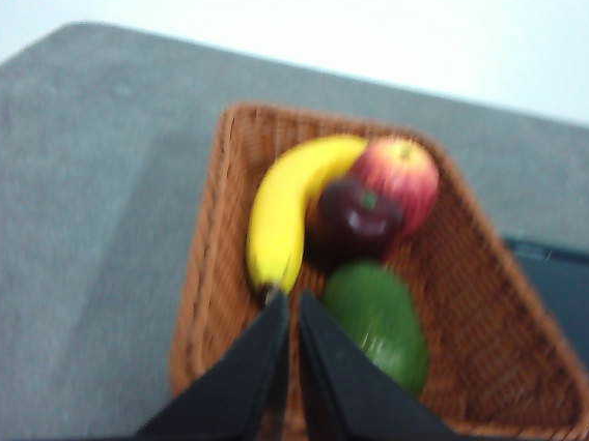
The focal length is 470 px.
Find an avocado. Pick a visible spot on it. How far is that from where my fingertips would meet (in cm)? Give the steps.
Where the fingertips would meet: pixel (297, 306), depth ≈ 12.3 cm
Avocado: pixel (380, 324), depth ≈ 23.1 cm
Ahead = object depth − fingertip depth = 23.1 − 12.3 = 10.8 cm
Right of the fingertips ≈ 4.1 cm
Down from the fingertips ≈ 3.5 cm
Straight-line distance = √(ahead² + right² + down²) = √(10.8² + 4.1² + 3.5²) = 12.1 cm
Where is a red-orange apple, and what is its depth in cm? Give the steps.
Location: (400, 175)
Opposite edges: (369, 143), (431, 212)
Apparent size = √((431 − 369)² + (212 − 143)²) = 93 px
Actual size ≈ 6.9 cm
Distance = focal length × actual size ÷ apparent size = 470 × 6.9 ÷ 93 = 34.9 cm
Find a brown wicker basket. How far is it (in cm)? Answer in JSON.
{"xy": [494, 287], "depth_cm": 28.4}
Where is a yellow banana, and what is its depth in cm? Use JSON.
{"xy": [286, 208], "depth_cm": 30.5}
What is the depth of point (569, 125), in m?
0.76
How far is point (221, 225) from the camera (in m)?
0.27
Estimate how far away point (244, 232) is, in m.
0.32
